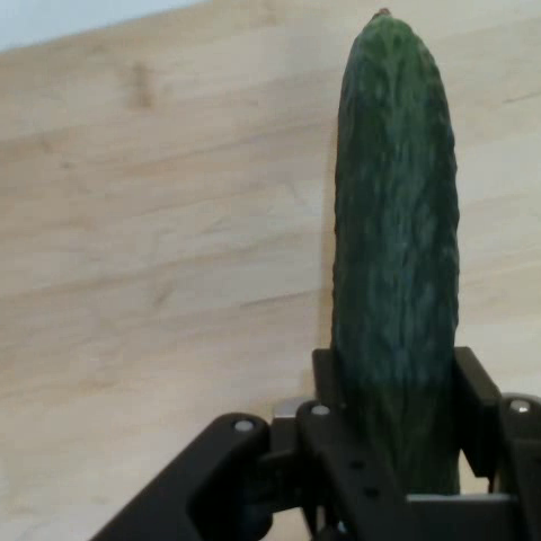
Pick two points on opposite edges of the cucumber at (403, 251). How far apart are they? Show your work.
Actual size ≈ 3.0 cm
Opposite edges: (335, 251), (458, 251)
Size in the image = 458 - 335 = 123 px
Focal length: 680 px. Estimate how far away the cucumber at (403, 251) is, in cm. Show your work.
Depth = focal length * actual size / size in the image = 680 * 3.0 / 123 = 16.6 cm
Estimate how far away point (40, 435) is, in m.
0.29
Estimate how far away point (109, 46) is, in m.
0.31
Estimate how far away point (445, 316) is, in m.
0.16
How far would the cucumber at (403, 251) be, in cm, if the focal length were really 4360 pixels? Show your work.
Depth = focal length * actual size / size in the image = 4360 * 3.0 / 123 = 106.3 cm
